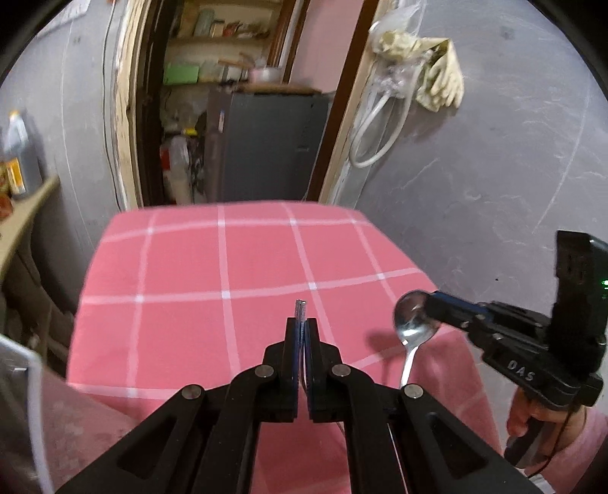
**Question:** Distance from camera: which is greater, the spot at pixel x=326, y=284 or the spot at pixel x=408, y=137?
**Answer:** the spot at pixel x=408, y=137

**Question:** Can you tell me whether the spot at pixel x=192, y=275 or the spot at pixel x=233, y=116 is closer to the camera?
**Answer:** the spot at pixel x=192, y=275

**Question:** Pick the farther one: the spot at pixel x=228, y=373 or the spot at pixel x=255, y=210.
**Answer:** the spot at pixel x=255, y=210

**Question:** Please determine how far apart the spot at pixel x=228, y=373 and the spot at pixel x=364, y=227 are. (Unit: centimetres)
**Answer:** about 29.4 cm

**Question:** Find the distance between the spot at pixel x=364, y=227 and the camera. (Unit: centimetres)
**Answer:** about 36.9 cm

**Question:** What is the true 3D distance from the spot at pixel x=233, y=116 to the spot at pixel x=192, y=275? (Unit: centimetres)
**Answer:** about 85.2 cm

